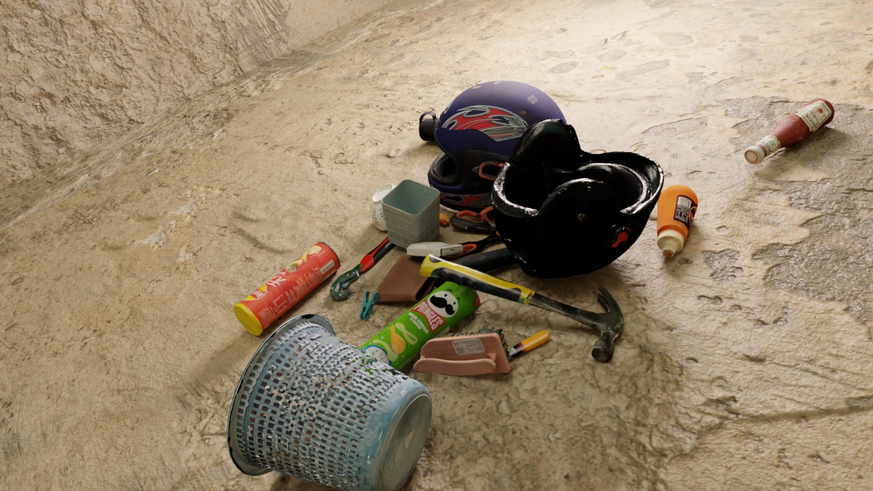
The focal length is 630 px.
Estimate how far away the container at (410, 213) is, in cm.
123.7
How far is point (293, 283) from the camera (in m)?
1.169
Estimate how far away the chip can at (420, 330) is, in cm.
100.0
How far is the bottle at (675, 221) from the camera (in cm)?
105.9
